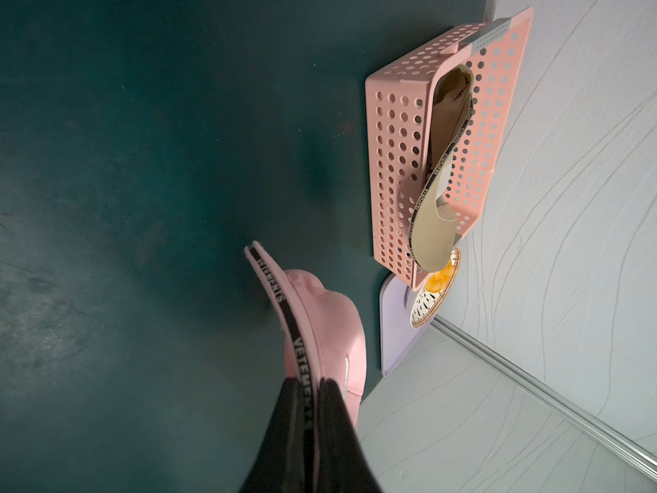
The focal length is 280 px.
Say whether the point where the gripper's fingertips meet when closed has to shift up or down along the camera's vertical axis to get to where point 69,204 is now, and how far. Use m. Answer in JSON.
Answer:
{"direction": "up", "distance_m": 0.072}

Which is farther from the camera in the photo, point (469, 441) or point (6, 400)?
point (469, 441)

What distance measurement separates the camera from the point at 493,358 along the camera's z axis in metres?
0.848

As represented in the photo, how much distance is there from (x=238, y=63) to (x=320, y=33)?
85mm

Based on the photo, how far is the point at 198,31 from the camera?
17.2 centimetres

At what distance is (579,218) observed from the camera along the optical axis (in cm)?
50.0

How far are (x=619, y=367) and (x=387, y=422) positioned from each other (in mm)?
516

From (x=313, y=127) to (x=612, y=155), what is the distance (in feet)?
1.480

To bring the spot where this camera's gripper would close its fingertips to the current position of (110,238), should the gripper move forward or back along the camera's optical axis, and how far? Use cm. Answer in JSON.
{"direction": "forward", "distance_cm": 8.8}

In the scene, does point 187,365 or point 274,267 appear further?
point 187,365

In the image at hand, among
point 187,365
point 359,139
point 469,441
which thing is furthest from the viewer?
point 469,441

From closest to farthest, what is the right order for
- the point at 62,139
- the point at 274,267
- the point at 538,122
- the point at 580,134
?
the point at 274,267 < the point at 62,139 < the point at 580,134 < the point at 538,122

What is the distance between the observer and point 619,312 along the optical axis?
542mm

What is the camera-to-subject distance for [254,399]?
39.0cm

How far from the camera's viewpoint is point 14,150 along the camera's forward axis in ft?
0.446

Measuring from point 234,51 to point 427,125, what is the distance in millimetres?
176

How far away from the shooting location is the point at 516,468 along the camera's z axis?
0.698 meters

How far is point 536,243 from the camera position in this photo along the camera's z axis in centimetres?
57.8

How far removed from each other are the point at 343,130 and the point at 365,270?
235 mm

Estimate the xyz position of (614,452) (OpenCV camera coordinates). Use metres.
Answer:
(0.657, 0.445, 0.697)

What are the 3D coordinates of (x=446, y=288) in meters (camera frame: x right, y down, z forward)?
(0.303, 0.101, 0.743)

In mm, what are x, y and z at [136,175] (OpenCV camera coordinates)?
(-132, -46, 180)

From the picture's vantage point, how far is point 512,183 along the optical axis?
0.544 metres

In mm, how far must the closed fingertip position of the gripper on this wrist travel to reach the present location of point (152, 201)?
175

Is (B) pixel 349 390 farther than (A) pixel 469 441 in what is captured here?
No

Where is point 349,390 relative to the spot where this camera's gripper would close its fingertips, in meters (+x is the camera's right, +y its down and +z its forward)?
(0.016, 0.017, 0.038)

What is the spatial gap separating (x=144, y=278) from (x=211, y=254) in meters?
0.055
